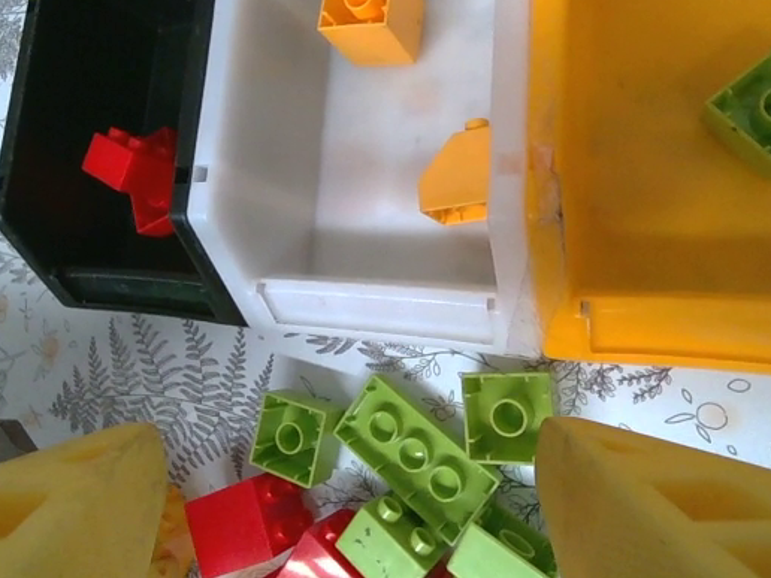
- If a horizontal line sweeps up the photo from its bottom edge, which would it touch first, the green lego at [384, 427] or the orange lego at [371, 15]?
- The green lego
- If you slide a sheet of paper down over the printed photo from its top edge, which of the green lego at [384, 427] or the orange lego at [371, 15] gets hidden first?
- The orange lego
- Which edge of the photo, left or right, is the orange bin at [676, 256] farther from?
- Left
